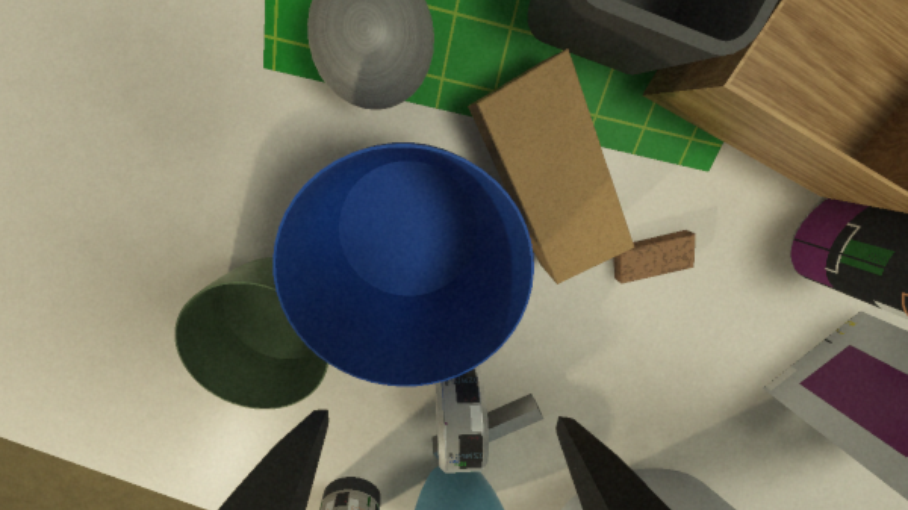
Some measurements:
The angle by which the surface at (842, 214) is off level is 90°.
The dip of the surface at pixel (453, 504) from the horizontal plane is 85°.
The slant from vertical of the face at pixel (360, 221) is 90°.
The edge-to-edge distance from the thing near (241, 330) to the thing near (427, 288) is 0.7 centimetres.
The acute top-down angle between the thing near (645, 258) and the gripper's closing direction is 16°.
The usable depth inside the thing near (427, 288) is 9.3 centimetres.
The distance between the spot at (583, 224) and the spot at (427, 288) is 12.1 centimetres.
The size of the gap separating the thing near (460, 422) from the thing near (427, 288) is 3.3 centimetres.
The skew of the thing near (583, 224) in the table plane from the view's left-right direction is 63°.
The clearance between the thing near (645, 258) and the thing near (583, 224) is 1.5 centimetres.
